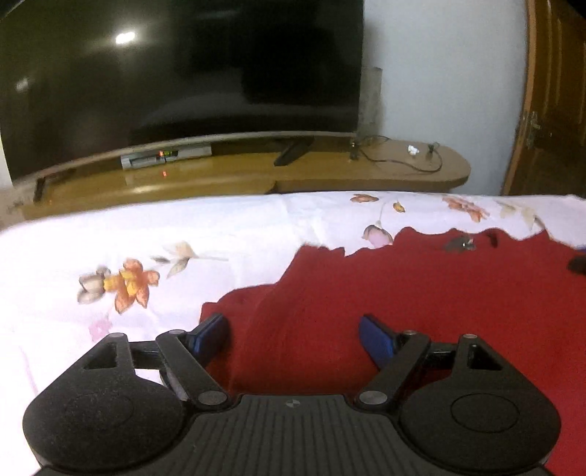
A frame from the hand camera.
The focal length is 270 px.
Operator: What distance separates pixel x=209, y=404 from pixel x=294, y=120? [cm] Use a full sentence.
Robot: Pixel x=294, y=120 lies at a distance from pixel x=209, y=404 of about 68.9 cm.
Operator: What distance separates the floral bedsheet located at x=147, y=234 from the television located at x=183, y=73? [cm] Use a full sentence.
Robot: The television located at x=183, y=73 lies at a distance from the floral bedsheet located at x=147, y=234 of about 51.4 cm.
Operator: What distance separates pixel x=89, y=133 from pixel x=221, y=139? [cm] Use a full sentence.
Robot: Pixel x=221, y=139 lies at a distance from pixel x=89, y=133 of about 37.6 cm.
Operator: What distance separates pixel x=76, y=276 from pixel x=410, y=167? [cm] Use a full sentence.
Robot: Pixel x=410, y=167 lies at a distance from pixel x=76, y=276 of about 74.7 cm.
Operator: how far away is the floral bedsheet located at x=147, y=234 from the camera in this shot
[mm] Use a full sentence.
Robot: The floral bedsheet located at x=147, y=234 sits 220 mm from the camera.
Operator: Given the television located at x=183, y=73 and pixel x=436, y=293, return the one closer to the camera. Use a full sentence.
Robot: For the television located at x=183, y=73 versus pixel x=436, y=293, closer to the camera is pixel x=436, y=293.
